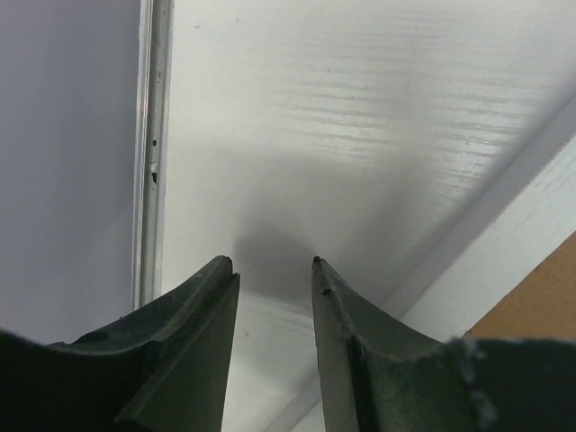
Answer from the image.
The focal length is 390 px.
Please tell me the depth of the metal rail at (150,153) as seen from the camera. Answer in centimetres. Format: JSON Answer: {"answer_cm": 16.4}
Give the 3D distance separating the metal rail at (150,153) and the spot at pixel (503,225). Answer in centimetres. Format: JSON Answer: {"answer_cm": 13.6}
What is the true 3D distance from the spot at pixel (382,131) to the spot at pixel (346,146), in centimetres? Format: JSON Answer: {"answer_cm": 1.3}
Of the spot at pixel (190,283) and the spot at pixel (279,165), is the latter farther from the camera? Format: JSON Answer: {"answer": true}
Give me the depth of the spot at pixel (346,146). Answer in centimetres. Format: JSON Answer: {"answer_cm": 13.8}
